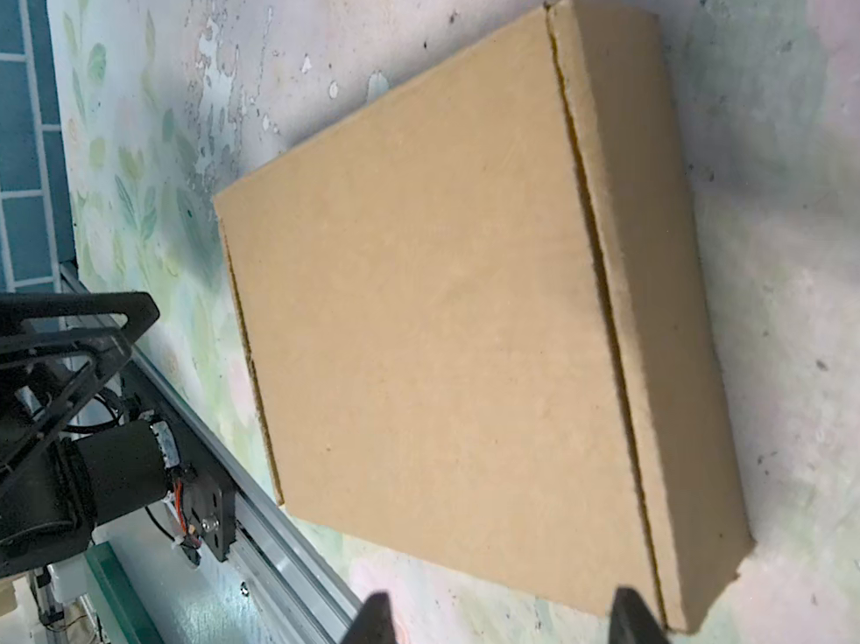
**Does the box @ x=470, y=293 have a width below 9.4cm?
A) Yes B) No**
B) No

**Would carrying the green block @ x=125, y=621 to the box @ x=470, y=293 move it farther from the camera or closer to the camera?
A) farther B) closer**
B) closer

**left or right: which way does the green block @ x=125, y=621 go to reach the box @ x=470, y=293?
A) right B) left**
A) right

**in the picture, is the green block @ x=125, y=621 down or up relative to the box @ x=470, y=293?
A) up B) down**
B) down

